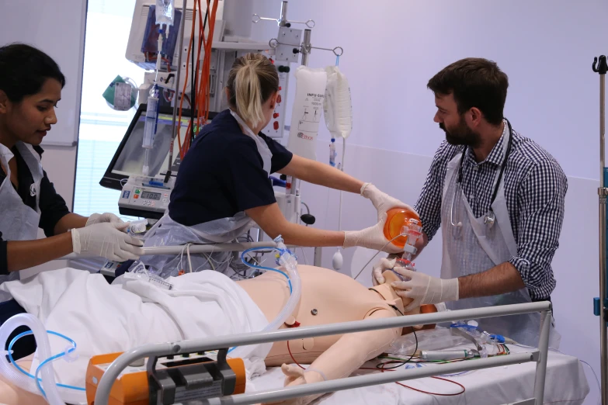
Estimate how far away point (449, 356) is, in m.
2.074
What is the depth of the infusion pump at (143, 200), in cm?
333.8
